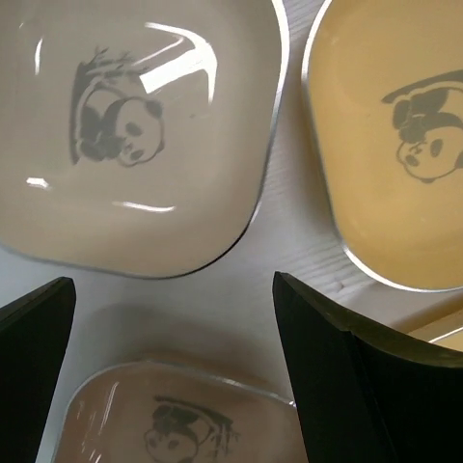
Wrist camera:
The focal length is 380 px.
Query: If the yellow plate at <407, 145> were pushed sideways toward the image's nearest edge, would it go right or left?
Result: right
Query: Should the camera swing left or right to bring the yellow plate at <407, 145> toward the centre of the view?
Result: right
